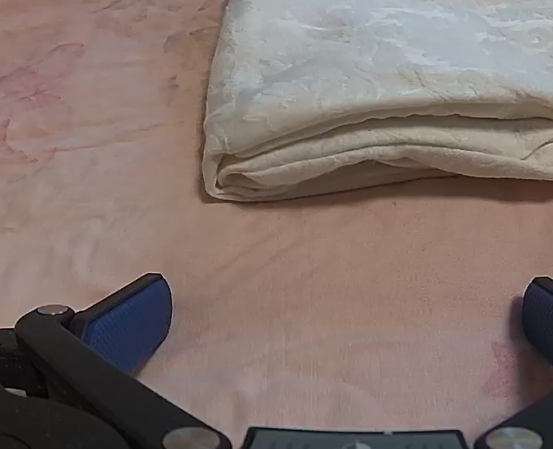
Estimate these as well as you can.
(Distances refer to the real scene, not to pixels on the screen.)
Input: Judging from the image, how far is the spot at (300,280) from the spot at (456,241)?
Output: 1.9in
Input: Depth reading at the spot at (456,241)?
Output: 6.2in
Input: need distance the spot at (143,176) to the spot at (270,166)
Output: 2.0in
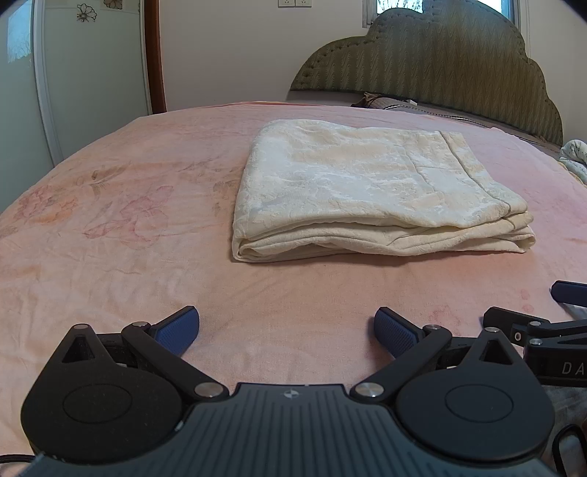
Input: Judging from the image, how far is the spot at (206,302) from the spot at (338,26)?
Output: 58.5in
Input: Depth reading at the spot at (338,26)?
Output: 41.1in
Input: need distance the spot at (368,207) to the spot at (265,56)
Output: 54.6in
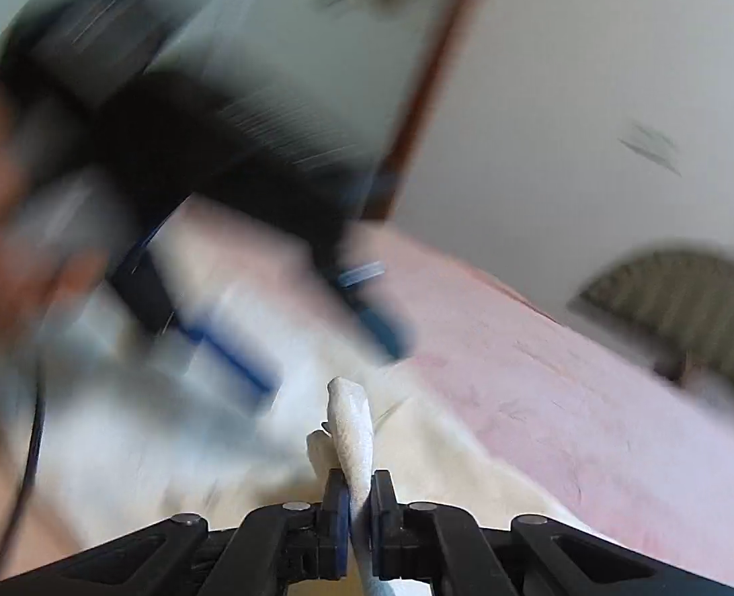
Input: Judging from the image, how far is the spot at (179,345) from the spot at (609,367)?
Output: 22.5in
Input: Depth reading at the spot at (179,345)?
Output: 8.1in
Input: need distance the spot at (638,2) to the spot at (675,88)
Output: 12.8in
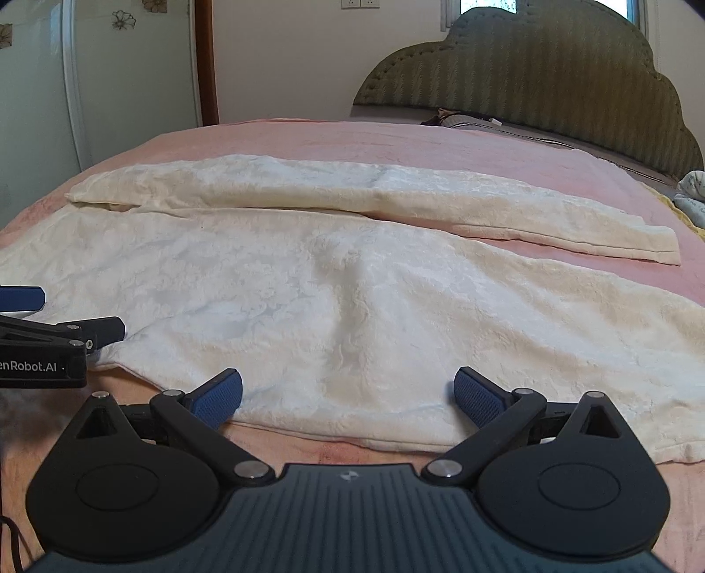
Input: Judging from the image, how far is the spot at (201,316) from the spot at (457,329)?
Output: 5.8in
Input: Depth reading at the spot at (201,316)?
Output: 7.2in
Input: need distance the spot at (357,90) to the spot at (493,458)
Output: 61.0in
